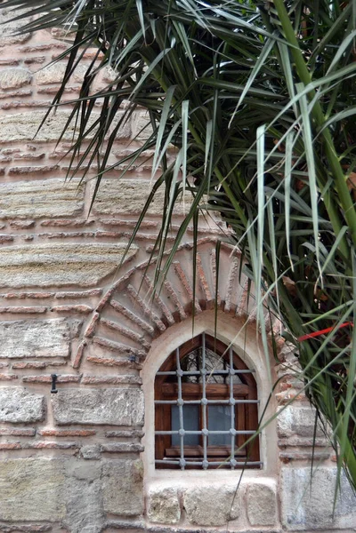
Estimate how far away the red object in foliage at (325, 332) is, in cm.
189.5
